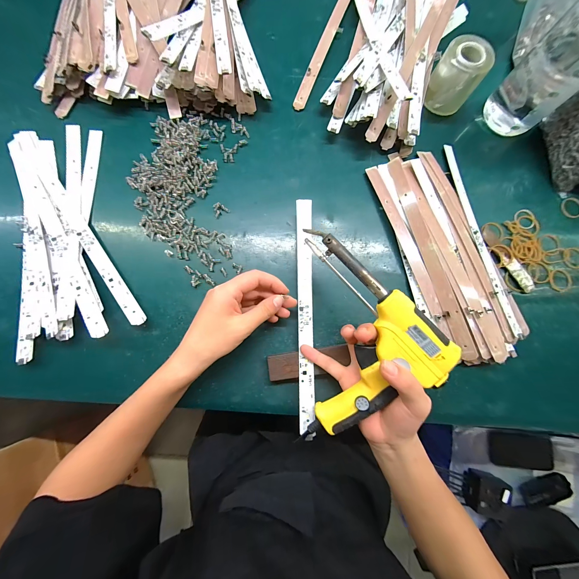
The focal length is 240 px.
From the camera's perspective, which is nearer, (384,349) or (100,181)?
(384,349)

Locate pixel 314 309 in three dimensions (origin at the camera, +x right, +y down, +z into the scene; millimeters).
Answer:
(33, 26, 319)

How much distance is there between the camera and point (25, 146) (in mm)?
339

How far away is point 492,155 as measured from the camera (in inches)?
15.30

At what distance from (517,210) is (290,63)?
415 mm

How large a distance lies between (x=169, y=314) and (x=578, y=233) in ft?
1.947

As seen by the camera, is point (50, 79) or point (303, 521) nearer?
point (303, 521)

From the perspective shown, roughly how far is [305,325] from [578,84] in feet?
1.545

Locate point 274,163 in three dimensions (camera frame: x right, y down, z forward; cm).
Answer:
(-2.3, -18.6, 35.9)

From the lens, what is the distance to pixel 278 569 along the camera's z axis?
0.604 feet

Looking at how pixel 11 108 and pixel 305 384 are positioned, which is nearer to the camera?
pixel 305 384

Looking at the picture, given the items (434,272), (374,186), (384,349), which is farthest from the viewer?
(374,186)

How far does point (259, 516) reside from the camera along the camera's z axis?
0.242 metres

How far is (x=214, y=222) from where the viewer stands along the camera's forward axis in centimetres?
33.5

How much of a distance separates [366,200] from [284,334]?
226 mm

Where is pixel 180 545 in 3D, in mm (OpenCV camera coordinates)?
(-86, 201, 192)

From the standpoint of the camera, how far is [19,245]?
32.1 centimetres

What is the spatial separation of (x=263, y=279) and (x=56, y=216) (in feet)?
0.967

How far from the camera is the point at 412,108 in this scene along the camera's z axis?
339 millimetres

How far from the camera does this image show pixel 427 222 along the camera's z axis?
328 mm

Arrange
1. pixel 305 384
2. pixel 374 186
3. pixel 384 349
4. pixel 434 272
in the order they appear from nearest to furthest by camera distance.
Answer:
pixel 384 349
pixel 305 384
pixel 434 272
pixel 374 186

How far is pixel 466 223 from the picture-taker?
33.9 cm

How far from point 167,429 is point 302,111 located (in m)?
1.169
